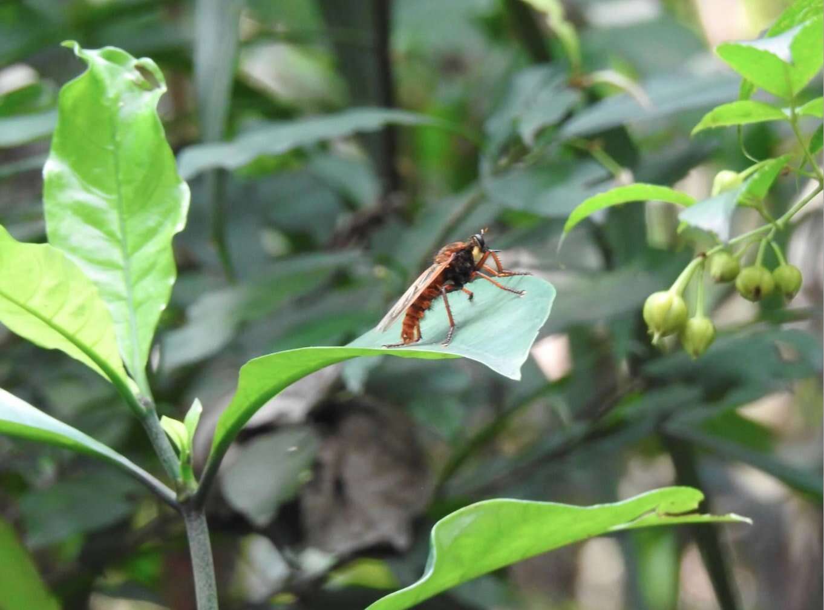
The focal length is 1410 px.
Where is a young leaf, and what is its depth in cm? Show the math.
Pixel: (475, 340)
Edge pixels: (221, 414), (552, 300)
Apparent size = √((552 - 221)² + (414 - 300)²) = 350 px
Actual size ≈ 5.8 cm
Distance from the camera = focal length × actual size / apparent size = 1410 × 5.8 / 350 = 23.4 cm
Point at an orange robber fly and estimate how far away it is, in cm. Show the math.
Pixel: (443, 283)
Edge pixels: (380, 331), (500, 250)
Apparent size = √((500 - 380)² + (331 - 250)²) = 145 px
Actual size ≈ 3.0 cm
Distance from the camera = focal length × actual size / apparent size = 1410 × 3.0 / 145 = 29.2 cm
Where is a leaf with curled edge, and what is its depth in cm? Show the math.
Pixel: (118, 193)
Edge pixels: (100, 49), (143, 389)
Apparent size = √((143 - 100)² + (389 - 49)²) = 343 px
Actual size ≈ 6.3 cm
Distance from the camera = focal length × actual size / apparent size = 1410 × 6.3 / 343 = 25.9 cm
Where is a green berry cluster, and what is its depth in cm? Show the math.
Pixel: (721, 270)
Edge pixels: (647, 326), (785, 261)
Apparent size = √((785 - 647)² + (326 - 261)²) = 153 px
Actual size ≈ 2.7 cm
Distance from the camera = focal length × actual size / apparent size = 1410 × 2.7 / 153 = 24.9 cm
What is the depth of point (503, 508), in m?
0.226
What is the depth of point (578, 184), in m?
0.369
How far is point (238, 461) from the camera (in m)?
0.363
